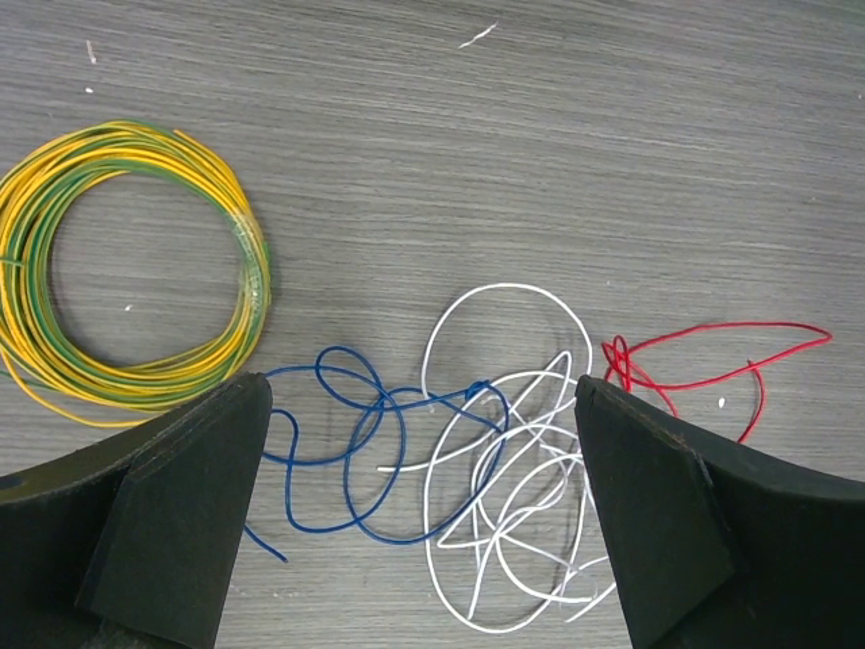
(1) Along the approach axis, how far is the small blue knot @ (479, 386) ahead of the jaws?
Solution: 0.069 m.
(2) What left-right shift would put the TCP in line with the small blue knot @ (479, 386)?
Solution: 0.027 m right.
